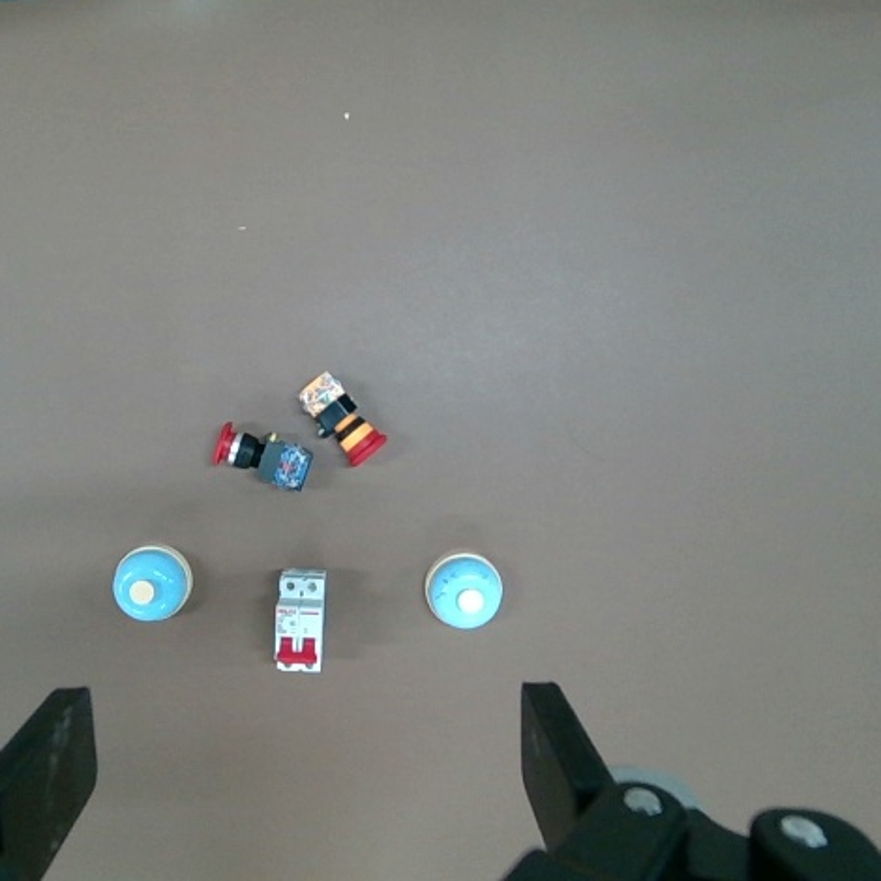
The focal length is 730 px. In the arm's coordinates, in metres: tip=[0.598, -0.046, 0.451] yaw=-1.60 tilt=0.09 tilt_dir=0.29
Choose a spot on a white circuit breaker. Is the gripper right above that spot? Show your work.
White circuit breaker: at (302, 585)
Going straight down, the gripper lands at: (351, 485)
Gap right in the picture ≈ -0.040 m
Gap up in the picture ≈ -0.076 m
Picture right, in the arm's axes = (cos(yaw), sin(yaw)) = (cos(-1.60), sin(-1.60)) = (-0.029, -1.000)
Picture up, in the arm's axes = (-sin(yaw), cos(yaw)) = (1.000, -0.029)
Move = gap right × picture right + gap up × picture up = -0.040 × (-0.029, -1.000) + (-0.076) × (1.000, -0.029) = (-0.075, 0.042) m
Target = tip + move = (0.598, -0.046) + (-0.075, 0.042) = (0.523, -0.004) m
Length of the move = √((-0.075)² + 0.042²) = 0.086 m
Lined up (within 0.02 m)? 0.086 ≥ 0.02, so no
